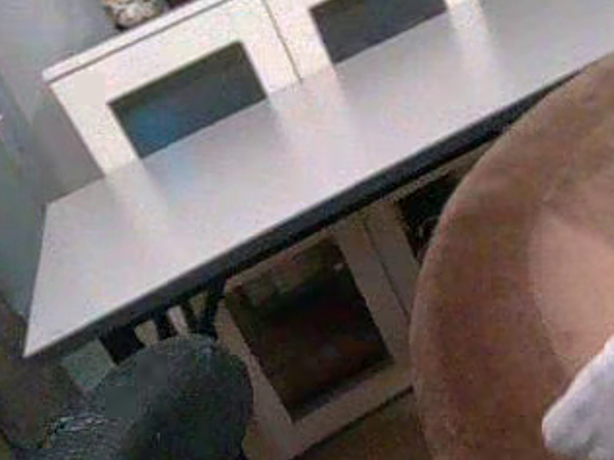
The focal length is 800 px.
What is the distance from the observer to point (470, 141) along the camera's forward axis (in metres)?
0.765

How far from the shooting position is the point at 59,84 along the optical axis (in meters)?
1.324

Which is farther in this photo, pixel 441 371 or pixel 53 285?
pixel 53 285

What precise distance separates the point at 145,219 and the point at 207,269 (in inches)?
9.96

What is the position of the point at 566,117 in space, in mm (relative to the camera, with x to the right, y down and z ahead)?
(220, -96, 666)

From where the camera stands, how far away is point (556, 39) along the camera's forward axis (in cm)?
91.8

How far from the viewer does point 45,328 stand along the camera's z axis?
0.749 m

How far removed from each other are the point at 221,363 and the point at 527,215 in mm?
525

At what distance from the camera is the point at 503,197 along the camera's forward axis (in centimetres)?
61.1

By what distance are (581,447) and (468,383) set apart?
0.557 ft

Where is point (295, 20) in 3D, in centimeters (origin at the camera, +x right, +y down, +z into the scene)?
(-1.4, -34.4, 138.2)

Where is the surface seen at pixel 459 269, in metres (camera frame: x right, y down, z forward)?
(0.109, 0.028, 0.567)

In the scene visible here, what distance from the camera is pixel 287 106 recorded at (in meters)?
1.222

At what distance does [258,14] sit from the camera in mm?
1366

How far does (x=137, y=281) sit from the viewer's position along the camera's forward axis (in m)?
0.764

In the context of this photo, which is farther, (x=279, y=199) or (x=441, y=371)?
(x=279, y=199)

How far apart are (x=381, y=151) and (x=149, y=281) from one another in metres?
0.255

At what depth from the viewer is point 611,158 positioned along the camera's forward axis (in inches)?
24.45

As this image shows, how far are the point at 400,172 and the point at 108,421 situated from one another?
68.7cm

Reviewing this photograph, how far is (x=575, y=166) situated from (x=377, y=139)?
27.7 centimetres
